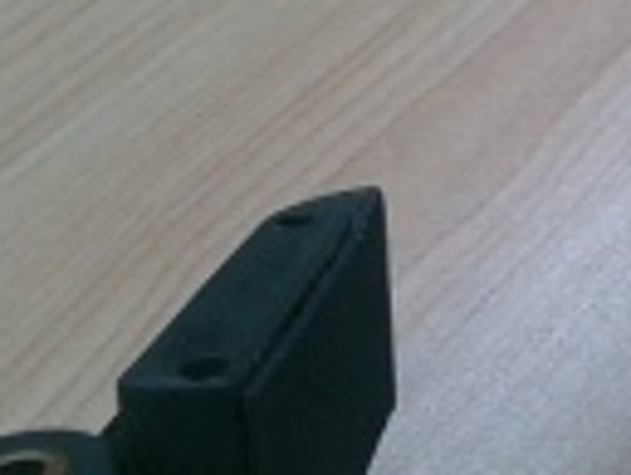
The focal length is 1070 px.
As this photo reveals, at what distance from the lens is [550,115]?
15.7cm

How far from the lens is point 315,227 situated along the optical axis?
9.4cm

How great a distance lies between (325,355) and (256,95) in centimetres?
9.8

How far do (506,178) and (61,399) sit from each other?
0.216 ft

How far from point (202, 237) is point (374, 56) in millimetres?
40

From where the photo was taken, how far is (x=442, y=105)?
0.539ft

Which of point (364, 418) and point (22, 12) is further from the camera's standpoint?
point (22, 12)

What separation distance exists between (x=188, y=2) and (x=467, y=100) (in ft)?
0.189

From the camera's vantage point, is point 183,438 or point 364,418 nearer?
point 183,438

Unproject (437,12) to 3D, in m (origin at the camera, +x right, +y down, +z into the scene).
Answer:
(0.020, -0.037, 0.177)

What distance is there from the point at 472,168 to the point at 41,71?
0.079m

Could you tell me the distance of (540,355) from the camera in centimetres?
13.4

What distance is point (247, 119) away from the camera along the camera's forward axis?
0.571 ft

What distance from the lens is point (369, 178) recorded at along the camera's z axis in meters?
0.160

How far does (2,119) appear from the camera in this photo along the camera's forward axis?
18.9 centimetres

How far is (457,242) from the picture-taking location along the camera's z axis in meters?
0.148

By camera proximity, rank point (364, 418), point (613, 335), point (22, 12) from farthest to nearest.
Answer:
point (22, 12) → point (613, 335) → point (364, 418)

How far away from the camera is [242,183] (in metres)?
0.166

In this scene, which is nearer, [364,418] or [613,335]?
[364,418]

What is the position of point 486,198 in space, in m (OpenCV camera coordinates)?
(0.024, -0.006, 0.151)

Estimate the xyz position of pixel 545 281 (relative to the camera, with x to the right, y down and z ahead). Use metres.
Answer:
(0.031, 0.006, 0.140)

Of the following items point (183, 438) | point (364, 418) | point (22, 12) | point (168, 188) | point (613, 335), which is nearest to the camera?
point (183, 438)

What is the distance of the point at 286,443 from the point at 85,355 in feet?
0.277
